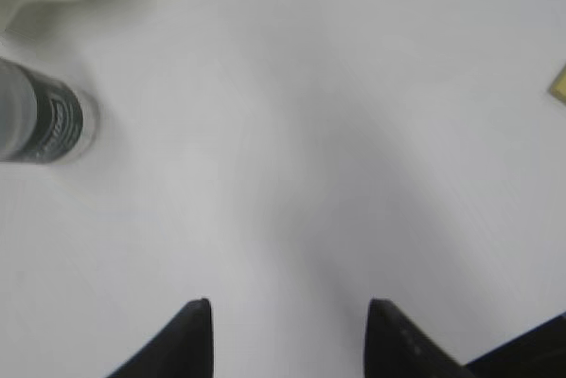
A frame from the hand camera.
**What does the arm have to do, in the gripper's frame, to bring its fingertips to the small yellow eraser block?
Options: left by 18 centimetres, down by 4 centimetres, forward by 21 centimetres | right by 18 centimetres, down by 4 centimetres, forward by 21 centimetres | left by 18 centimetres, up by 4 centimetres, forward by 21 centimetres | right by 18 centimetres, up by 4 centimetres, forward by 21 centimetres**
right by 18 centimetres, up by 4 centimetres, forward by 21 centimetres

